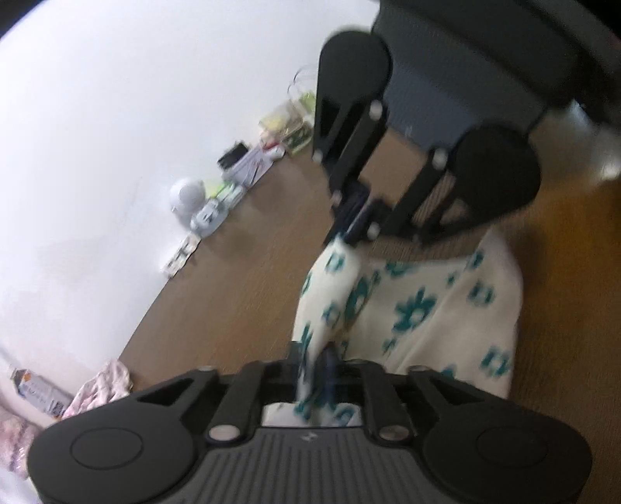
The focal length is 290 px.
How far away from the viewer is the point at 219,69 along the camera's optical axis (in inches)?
23.79

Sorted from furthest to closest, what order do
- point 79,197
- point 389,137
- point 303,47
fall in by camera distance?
point 303,47
point 79,197
point 389,137

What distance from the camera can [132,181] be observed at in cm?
51.4

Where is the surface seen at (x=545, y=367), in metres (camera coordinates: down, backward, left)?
(0.040, -0.096, -0.109)

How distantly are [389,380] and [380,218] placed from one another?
3.63 inches

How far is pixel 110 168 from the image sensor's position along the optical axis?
0.474 metres

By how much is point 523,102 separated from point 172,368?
360mm

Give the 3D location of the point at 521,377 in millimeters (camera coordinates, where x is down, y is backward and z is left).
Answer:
(45, -103, -98)

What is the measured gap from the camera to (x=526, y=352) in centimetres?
10.7

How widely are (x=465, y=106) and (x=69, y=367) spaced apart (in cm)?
70.4

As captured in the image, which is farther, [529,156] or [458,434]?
[529,156]

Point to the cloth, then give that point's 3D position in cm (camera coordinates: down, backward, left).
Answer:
[419, 310], at (1.7, -15.4, -6.2)

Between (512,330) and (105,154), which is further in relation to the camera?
(105,154)

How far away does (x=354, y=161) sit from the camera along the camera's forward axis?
141 mm

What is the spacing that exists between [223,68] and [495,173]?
0.813m

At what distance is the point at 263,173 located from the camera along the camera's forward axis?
0.543 meters

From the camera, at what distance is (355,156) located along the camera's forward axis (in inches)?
5.46

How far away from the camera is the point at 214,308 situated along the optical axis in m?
0.311
